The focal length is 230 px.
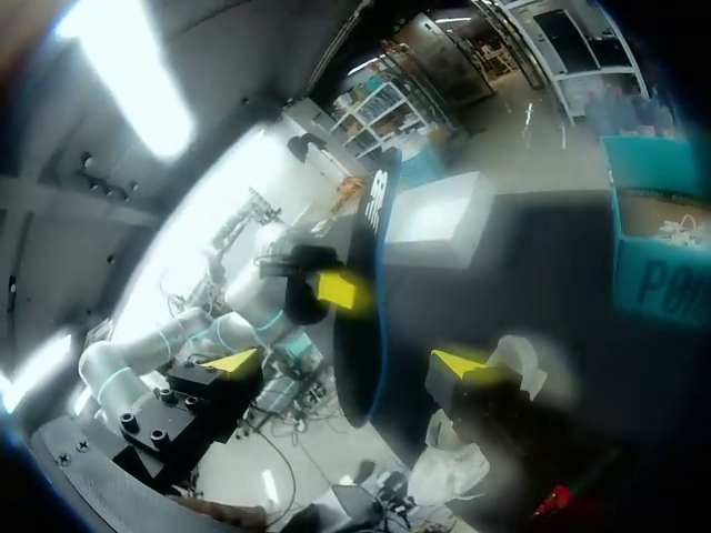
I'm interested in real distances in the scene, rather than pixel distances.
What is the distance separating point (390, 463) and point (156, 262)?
175.49 inches

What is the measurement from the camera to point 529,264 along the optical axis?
0.38m

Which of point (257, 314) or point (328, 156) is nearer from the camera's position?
point (257, 314)

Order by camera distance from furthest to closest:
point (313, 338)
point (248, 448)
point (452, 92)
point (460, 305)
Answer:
1. point (452, 92)
2. point (248, 448)
3. point (313, 338)
4. point (460, 305)

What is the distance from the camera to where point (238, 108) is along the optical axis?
3625mm

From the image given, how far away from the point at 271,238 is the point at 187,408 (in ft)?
1.11

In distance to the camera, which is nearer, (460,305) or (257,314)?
(257,314)

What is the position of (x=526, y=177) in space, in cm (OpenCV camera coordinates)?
(157.7, -81.9, 152.4)

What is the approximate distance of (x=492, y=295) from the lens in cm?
41.3

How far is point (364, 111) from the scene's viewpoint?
3355mm

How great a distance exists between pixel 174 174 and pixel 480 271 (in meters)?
4.82

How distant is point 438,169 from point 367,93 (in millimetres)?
2057

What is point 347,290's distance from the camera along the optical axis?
0.681 ft

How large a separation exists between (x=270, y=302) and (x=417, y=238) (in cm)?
38.2

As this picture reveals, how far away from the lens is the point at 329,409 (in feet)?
4.99

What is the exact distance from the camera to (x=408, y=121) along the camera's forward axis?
3032 millimetres

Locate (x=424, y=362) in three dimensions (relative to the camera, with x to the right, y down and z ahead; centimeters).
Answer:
(15.7, 19.2, 43.8)

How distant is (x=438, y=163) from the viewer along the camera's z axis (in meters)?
2.40

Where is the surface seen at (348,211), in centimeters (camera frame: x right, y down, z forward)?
(-0.7, -112.4, 449.0)

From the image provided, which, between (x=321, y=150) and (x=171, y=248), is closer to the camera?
(x=171, y=248)

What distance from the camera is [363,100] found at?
314.3 centimetres

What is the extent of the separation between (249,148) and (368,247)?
15.975 feet

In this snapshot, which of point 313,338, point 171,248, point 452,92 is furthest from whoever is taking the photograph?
point 452,92
